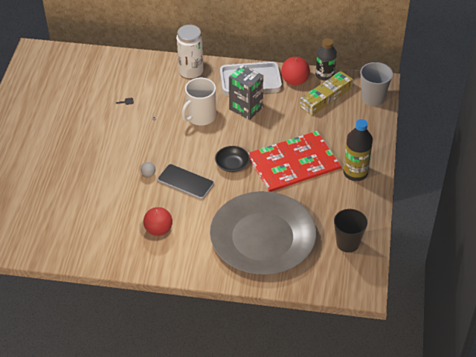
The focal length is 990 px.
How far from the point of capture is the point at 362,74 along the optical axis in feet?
9.174

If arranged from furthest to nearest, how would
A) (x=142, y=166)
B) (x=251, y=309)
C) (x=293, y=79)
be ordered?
(x=251, y=309) > (x=293, y=79) > (x=142, y=166)

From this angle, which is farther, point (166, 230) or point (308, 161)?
point (308, 161)

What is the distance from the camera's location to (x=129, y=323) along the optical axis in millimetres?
3403

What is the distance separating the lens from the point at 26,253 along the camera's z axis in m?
2.479

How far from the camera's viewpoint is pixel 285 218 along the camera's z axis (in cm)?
254.3

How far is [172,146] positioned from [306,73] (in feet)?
1.473

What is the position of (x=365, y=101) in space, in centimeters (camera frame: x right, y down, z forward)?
(36.3, -21.9, 282.5)

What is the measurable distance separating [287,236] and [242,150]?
30.7cm

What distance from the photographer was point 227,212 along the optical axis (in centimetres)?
254.4

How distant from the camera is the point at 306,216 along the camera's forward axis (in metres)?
2.529

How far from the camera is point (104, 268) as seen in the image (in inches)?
96.28

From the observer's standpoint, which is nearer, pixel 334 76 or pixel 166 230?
pixel 166 230

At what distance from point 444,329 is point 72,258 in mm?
1071

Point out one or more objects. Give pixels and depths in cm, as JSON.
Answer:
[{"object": "box", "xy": [245, 91], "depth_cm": 271.9}, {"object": "phone", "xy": [185, 181], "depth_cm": 262.5}]

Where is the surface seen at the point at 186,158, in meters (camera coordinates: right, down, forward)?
(-0.140, -0.055, 2.694)

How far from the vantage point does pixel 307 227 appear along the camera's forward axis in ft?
8.232

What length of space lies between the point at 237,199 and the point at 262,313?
37.72 inches
